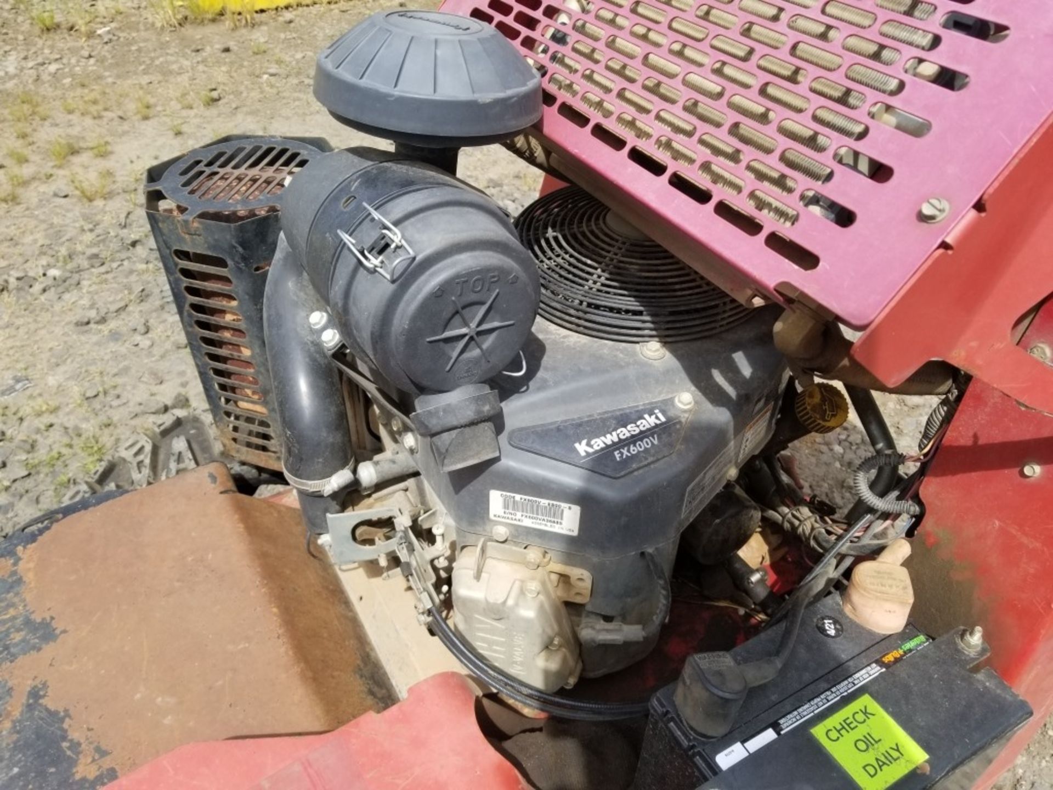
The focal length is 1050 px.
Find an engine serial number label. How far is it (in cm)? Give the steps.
Pixel: (535, 512)
Edges: (490, 502), (579, 520)
Apparent span = √((579 - 490)² + (520 - 502)²) = 91 px
Real span ≈ 6.4 cm
Distance = focal length × real span / apparent span = 1050 × 6.4 / 91 = 73.8 cm
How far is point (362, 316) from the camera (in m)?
0.674
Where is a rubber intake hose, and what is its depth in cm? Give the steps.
Pixel: (303, 387)
Edges: (280, 237), (327, 530)
Apparent span = √((327 - 280)² + (530 - 237)²) = 297 px
Real span ≈ 23.4 cm
Distance = focal length × real span / apparent span = 1050 × 23.4 / 297 = 82.7 cm
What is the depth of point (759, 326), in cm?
81.7
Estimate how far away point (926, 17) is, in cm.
63.4
